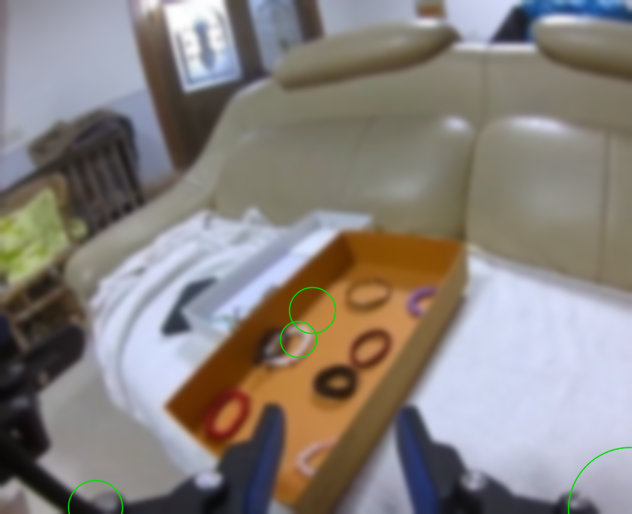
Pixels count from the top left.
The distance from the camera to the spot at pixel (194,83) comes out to 110.3 inches.
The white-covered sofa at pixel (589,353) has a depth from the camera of 11.8 inches.
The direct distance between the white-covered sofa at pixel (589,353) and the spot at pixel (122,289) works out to 33.5 inches.
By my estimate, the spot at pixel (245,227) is 30.6 inches from the camera.
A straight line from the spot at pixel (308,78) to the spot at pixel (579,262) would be 31.5 inches long.
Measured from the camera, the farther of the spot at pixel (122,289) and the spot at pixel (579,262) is the spot at pixel (122,289).
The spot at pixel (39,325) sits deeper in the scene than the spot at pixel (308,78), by 18.2 inches.
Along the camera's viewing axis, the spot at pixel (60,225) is 55.4 inches out.
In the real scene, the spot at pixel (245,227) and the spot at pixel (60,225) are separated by 49.8 inches, point to point.
